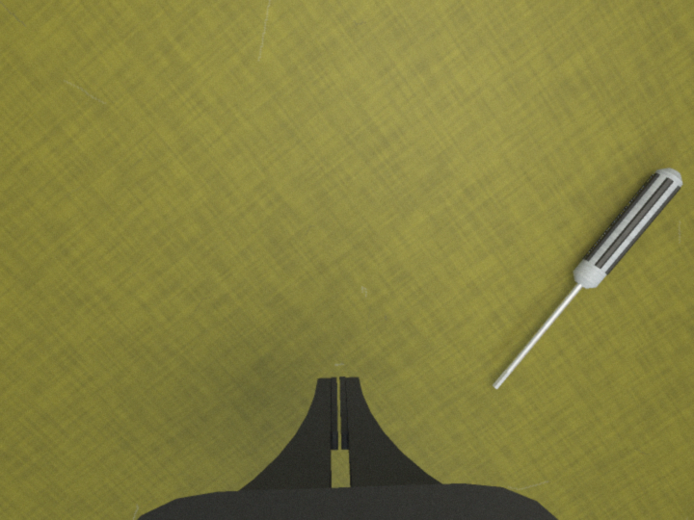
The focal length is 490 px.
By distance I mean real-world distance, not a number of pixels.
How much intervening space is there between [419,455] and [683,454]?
0.136 meters

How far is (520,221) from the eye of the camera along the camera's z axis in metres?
0.221

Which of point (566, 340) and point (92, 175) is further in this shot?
point (566, 340)

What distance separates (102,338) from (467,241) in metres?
0.176

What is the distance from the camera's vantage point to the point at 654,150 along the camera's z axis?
0.215 meters

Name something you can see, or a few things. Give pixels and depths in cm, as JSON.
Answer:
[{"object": "screwdriver", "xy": [612, 246], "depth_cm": 21.2}]

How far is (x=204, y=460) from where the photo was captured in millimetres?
246

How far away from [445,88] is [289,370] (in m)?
0.147

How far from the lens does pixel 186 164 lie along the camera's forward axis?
21.2 centimetres

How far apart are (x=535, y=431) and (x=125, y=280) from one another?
0.212 meters

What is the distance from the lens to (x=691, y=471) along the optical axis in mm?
253

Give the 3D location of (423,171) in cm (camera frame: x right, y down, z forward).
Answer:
(3.4, -3.9, 21.5)

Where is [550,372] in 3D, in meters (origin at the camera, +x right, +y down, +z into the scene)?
(0.100, 0.055, 0.238)

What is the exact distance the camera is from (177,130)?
20.9 centimetres

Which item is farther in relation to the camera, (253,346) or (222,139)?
(253,346)

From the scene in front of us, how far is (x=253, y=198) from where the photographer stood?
216mm

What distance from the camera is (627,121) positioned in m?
0.211
